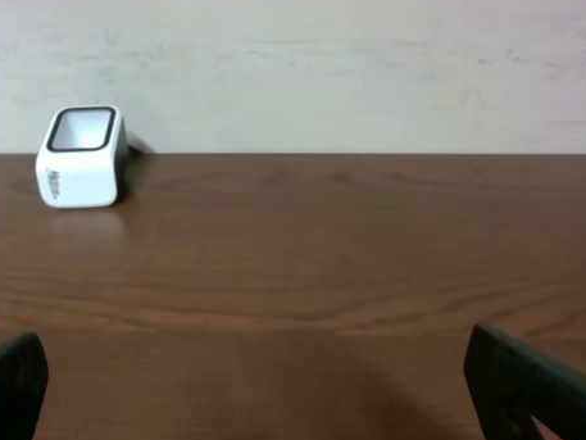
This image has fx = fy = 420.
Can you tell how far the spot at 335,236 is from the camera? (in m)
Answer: 0.428
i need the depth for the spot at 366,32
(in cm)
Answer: 53.6
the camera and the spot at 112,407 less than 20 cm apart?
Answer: No
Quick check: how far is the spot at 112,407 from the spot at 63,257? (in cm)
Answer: 18.5
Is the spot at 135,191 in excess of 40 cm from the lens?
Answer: Yes
